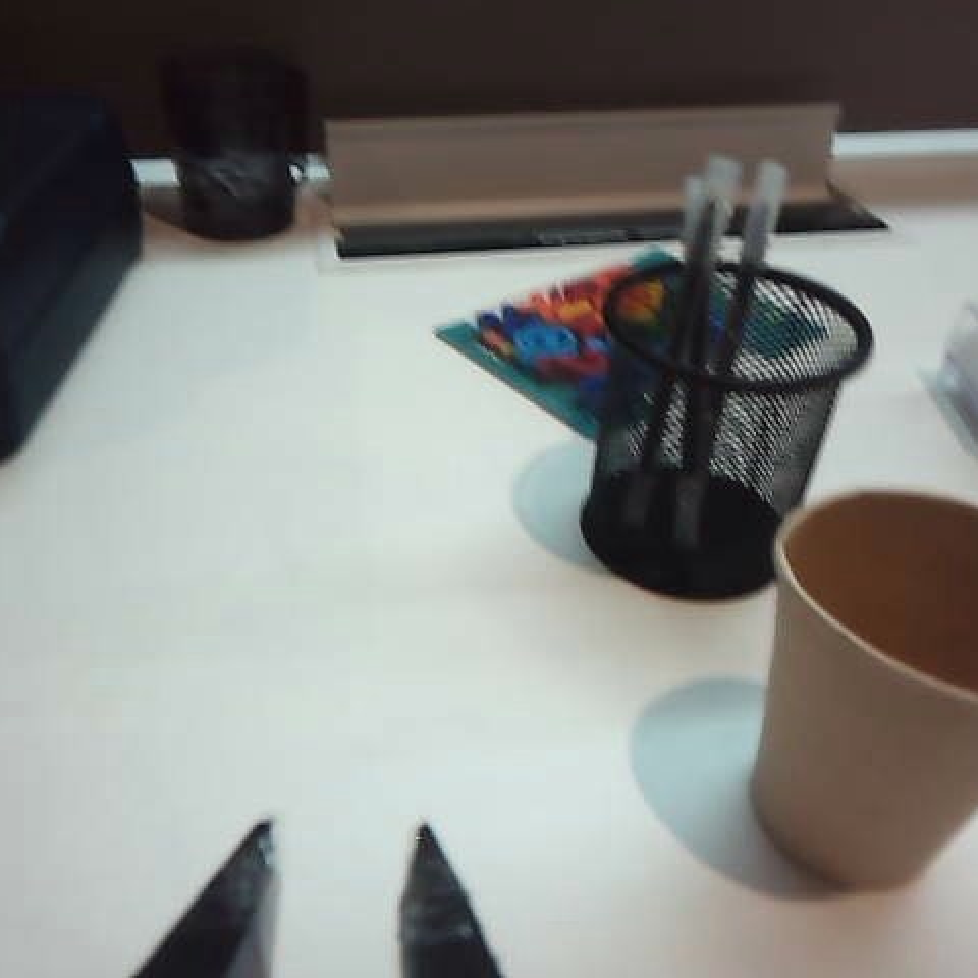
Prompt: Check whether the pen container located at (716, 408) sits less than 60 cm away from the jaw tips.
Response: Yes.

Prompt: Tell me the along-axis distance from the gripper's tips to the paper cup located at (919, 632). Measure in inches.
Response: 6.0 in.

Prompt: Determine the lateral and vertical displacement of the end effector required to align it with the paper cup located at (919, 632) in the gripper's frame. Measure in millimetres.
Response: Right: 148 mm / down: 87 mm.

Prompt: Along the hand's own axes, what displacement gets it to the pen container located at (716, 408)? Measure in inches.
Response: Right: 3.9 in / down: 1.7 in / forward: 8.3 in.

